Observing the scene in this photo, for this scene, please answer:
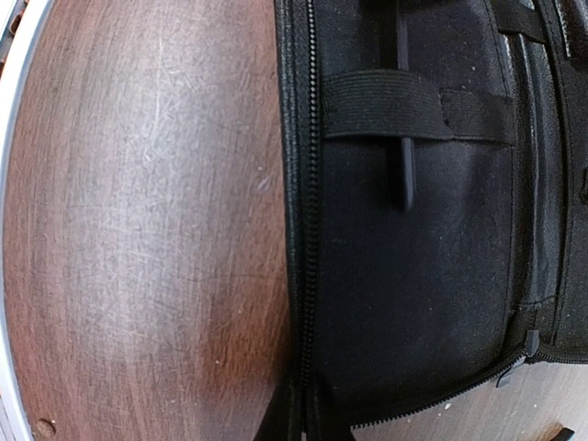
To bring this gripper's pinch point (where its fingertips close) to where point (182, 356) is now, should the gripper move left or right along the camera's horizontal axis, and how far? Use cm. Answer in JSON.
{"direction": "left", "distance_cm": 3.9}

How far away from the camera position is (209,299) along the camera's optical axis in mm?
90

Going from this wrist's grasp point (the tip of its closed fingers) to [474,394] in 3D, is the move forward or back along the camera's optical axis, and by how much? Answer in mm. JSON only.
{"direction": "forward", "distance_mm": 25}

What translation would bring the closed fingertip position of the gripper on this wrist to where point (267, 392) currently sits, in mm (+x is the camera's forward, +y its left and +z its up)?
(4, 12, -6)

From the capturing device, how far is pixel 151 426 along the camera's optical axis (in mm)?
89

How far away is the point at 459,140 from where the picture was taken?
0.095 meters

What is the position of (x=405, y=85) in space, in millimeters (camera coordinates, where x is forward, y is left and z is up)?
(82, -31, 39)

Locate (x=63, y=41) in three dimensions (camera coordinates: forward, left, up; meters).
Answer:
(0.072, 0.079, 0.059)

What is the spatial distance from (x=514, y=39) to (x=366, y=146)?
0.301ft

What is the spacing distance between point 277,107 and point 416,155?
46 millimetres

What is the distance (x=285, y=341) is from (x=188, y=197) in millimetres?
54

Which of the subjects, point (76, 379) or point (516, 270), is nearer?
point (76, 379)

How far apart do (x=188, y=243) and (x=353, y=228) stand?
0.049 metres

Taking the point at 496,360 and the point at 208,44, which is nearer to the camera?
the point at 208,44

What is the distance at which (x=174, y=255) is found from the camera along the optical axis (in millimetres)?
87

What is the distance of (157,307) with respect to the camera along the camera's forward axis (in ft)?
0.285

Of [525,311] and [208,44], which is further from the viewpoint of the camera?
[525,311]

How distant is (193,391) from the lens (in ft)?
0.299

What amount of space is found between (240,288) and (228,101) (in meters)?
0.056

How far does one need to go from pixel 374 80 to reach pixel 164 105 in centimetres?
6.1

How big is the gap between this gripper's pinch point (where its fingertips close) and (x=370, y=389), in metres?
0.027

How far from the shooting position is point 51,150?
0.076m

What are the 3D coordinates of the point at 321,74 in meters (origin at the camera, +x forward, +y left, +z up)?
(0.085, -0.007, 0.042)

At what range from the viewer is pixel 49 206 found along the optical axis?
7.7 cm

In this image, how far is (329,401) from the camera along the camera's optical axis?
7.2 cm
